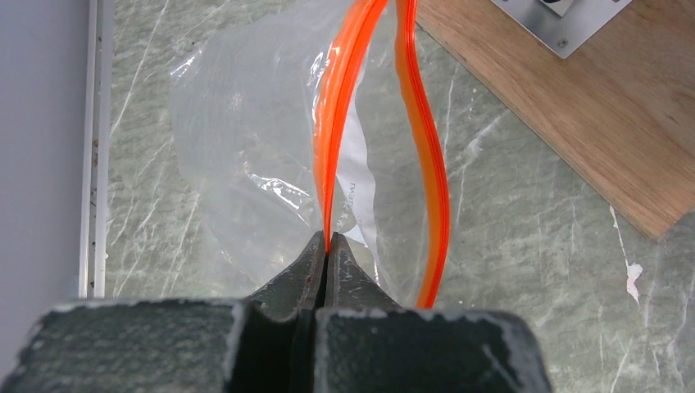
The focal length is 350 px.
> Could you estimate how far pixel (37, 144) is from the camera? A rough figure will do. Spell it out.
thirty-eight centimetres
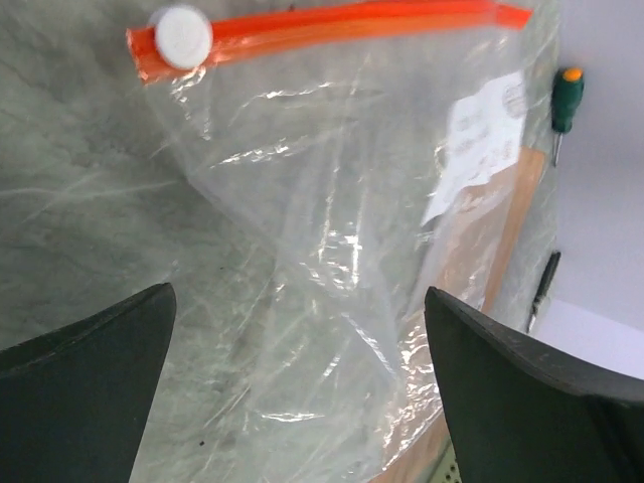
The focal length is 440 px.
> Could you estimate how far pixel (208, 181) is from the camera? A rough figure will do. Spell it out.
eighteen centimetres
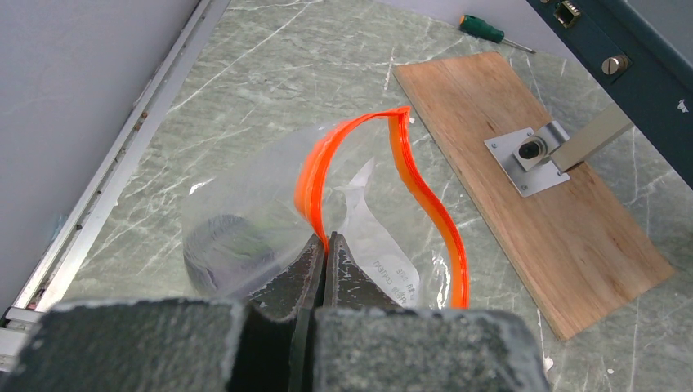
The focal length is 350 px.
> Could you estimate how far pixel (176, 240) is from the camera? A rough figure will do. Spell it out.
thirty-eight centimetres
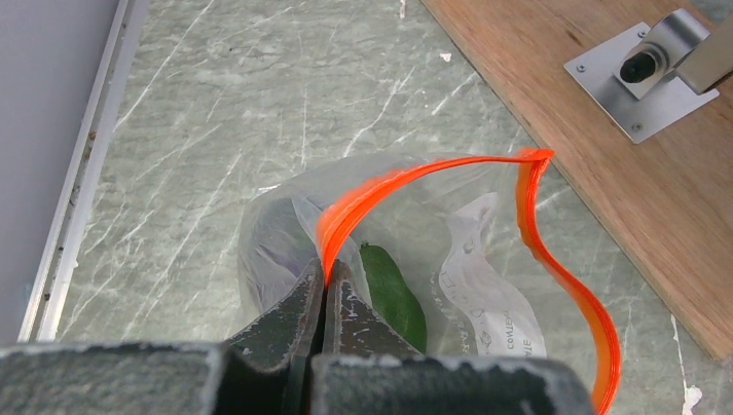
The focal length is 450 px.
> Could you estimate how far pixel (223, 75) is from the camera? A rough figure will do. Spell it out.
forty-four centimetres
